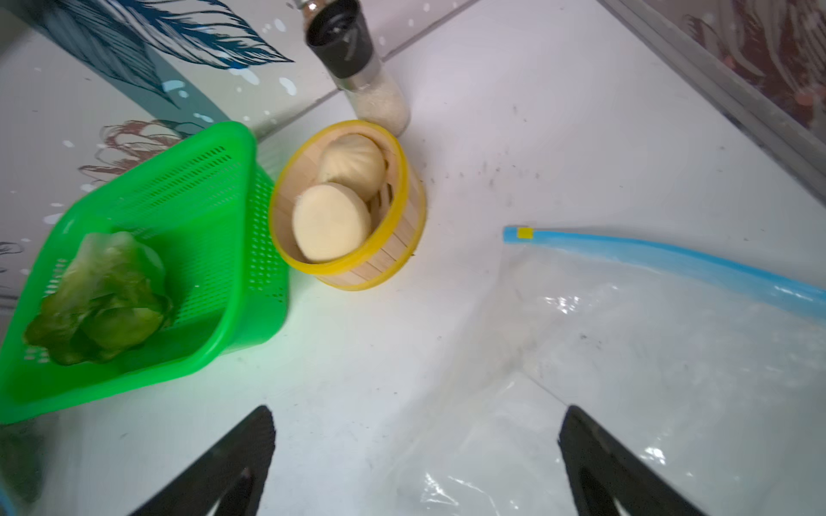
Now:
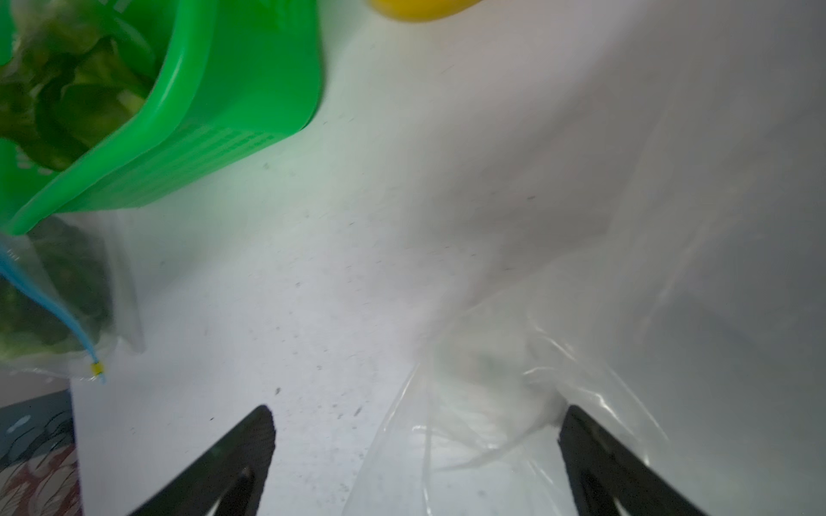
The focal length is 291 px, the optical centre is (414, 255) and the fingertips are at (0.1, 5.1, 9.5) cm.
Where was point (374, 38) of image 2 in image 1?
[319, 292]
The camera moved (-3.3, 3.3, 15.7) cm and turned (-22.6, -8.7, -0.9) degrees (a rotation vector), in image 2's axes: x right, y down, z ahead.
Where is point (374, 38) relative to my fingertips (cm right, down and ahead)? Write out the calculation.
Same point in image 1: (319, 292)
Lens distortion: small, but non-square pixels can throw off triangulation
Estimated depth ≈ 18.6 cm
Right of the camera ≈ -2.6 cm
Down from the camera ≈ -13.0 cm
Offset = (right, down, depth) - fingertips = (-2.6, -13.0, 18.6) - (0.1, 5.1, 9.5) = (-2.7, -18.1, 9.1) cm
Between the fingers? no
